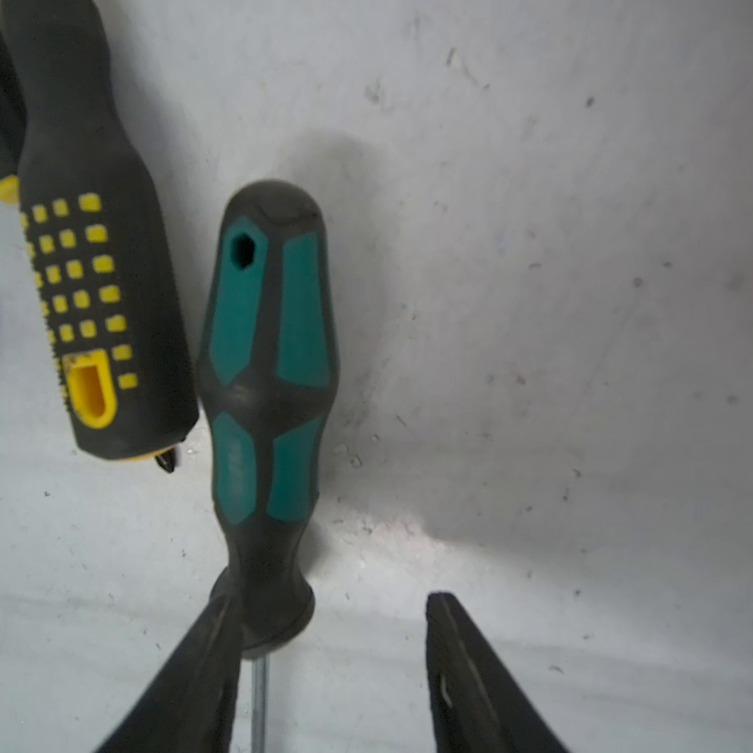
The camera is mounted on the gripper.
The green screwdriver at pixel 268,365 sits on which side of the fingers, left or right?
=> left
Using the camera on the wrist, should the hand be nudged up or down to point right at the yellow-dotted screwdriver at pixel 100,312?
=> up
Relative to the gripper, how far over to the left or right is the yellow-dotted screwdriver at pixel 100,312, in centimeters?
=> left 4.8cm
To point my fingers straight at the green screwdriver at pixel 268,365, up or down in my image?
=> up
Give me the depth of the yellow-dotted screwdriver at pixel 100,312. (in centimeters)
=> 8.5cm
